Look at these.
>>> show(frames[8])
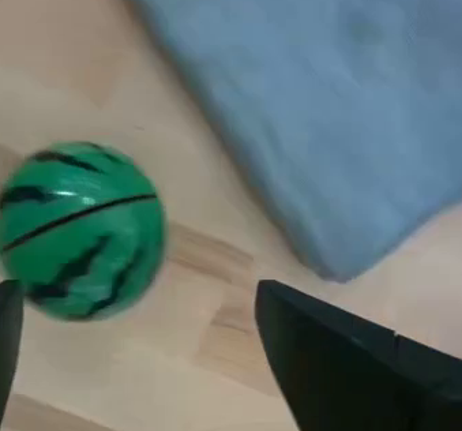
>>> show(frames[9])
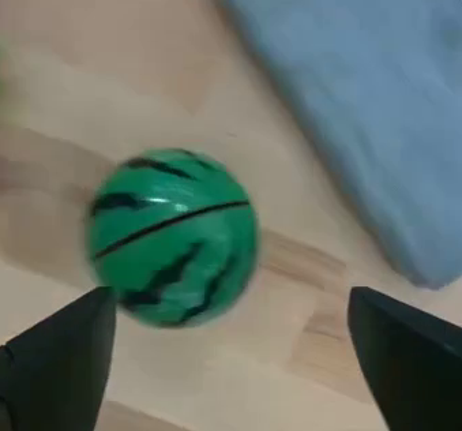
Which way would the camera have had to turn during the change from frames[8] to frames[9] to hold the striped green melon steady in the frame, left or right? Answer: Right
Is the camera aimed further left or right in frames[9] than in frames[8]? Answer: Left
